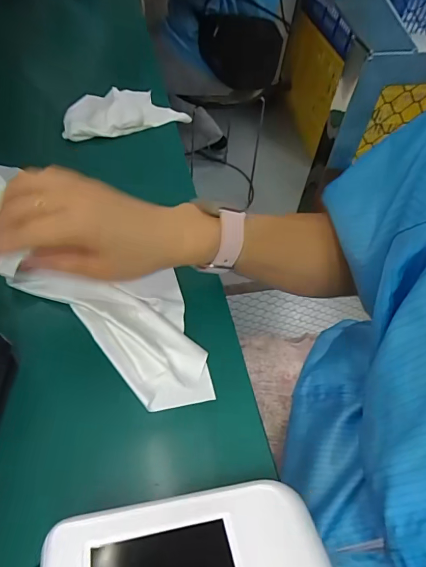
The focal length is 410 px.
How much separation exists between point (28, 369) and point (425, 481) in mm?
300

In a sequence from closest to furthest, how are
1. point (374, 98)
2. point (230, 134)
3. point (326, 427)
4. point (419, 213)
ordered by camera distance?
point (419, 213), point (374, 98), point (326, 427), point (230, 134)

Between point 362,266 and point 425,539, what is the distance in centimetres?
17.8

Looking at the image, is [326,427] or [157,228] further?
[326,427]

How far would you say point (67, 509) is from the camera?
31.9 cm

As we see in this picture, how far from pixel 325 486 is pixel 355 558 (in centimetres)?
5.5

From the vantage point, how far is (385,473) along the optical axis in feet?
0.79

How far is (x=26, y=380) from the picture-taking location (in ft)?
1.11

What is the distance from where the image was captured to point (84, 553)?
0.715 ft

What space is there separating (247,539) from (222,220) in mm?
213

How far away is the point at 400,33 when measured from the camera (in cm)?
28.3

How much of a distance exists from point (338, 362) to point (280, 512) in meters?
0.21

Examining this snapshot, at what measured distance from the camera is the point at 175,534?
23.0 centimetres

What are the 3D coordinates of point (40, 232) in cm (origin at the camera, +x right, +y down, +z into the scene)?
(-11.2, -3.3, 26.3)

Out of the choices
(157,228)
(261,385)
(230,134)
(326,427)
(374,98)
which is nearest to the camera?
(157,228)

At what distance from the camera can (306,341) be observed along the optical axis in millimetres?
535

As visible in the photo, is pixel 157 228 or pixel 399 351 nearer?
pixel 399 351

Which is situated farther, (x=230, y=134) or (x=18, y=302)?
(x=230, y=134)

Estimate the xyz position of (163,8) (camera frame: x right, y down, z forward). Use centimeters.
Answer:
(-12.1, -67.2, 99.7)

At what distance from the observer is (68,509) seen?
32.0 centimetres

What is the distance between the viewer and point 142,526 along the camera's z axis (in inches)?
9.09

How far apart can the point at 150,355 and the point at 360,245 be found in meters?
0.18

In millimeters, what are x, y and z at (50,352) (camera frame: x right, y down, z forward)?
(-141, 60, 350)
